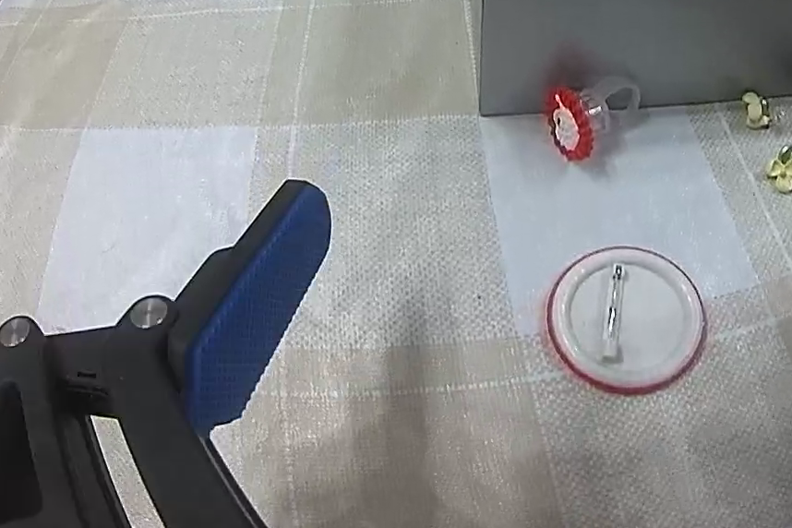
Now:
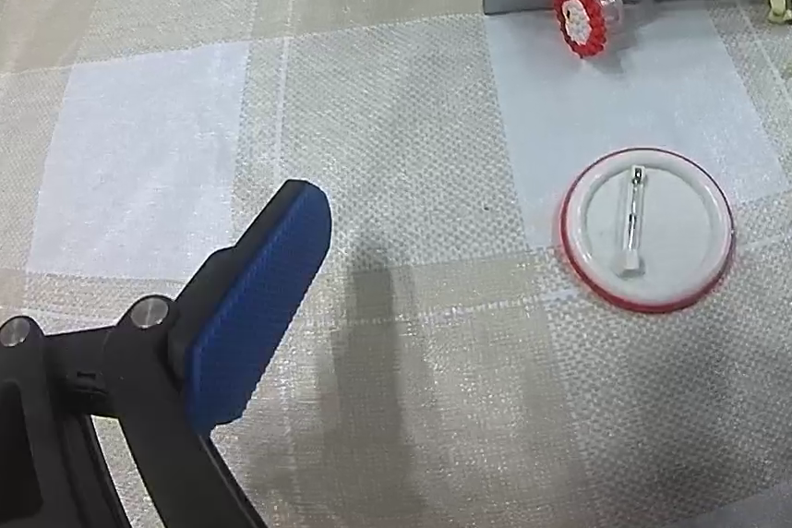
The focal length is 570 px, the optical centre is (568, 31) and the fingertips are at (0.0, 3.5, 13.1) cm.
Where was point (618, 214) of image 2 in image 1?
[599, 306]
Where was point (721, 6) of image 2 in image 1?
[701, 112]
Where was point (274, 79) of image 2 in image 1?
[282, 166]
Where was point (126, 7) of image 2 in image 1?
[135, 79]
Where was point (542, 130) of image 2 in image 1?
[532, 228]
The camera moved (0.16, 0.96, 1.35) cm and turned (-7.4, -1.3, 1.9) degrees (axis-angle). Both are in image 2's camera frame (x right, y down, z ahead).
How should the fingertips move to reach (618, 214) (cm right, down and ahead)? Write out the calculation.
In image 1: (599, 306)
Lens distortion: too large to triangulate
Estimated depth ≈ 13.2 cm
Right of the camera ≈ 1.2 cm
Down from the camera ≈ 4.4 cm
Offset = (right, down, depth) - fingertips = (1.2, 4.4, 13.2) - (0.0, 3.5, 13.1) = (1.2, 0.9, 0.1) cm
If I closed now, would that point be between the fingertips? yes
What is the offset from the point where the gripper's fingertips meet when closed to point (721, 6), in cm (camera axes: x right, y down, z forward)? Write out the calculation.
In image 1: (701, 112)
Lens distortion: too large to triangulate
Estimated depth ≈ 18.3 cm
Right of the camera = (x - centre x) * depth / focal length = (721 - 568) * 18.3 / 570 = 4.9 cm
Down from the camera = (y - centre y) * depth / focal length = (6 - 31) * 18.3 / 570 = -0.8 cm
Offset = (right, down, depth) - fingertips = (4.9, -0.8, 18.3) - (0.0, 3.5, 13.1) = (4.9, -4.3, 5.2) cm
If I closed now, would that point be between the fingertips? no
